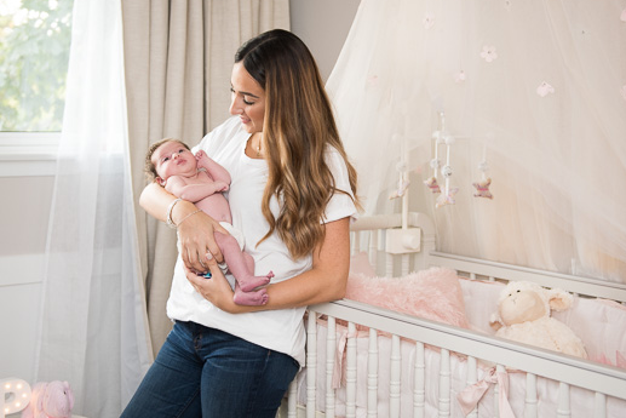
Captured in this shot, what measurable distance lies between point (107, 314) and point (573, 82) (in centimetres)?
174

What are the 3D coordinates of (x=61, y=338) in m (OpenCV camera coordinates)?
(-0.86, 0.44, 2.46)

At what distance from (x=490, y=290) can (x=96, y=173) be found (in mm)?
1393

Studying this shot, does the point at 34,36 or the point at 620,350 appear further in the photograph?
the point at 34,36

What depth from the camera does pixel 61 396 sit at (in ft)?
6.66

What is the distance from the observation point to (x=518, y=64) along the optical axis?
1927mm

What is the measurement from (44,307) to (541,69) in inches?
68.2

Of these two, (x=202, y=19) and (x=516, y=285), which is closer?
(x=516, y=285)

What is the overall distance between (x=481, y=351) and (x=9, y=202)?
1.65 metres

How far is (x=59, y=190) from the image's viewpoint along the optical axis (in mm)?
2454

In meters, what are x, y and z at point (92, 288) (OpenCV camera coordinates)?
(-0.78, 0.28, 2.56)

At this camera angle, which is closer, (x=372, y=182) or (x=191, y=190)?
(x=191, y=190)

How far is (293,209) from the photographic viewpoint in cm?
171

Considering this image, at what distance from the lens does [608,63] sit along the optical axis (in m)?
1.70

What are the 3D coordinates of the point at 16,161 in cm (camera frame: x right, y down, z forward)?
(-100, -16, 241)

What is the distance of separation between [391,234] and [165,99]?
38.1 inches

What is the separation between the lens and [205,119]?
9.28 ft

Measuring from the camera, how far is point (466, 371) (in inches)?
63.7

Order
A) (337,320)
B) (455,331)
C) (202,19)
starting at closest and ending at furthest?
(455,331), (337,320), (202,19)

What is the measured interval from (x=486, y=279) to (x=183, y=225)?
1265mm

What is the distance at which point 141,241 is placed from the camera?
2.63 m

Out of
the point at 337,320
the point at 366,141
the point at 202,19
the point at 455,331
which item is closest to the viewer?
the point at 455,331

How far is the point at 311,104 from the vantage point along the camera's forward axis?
1.79m
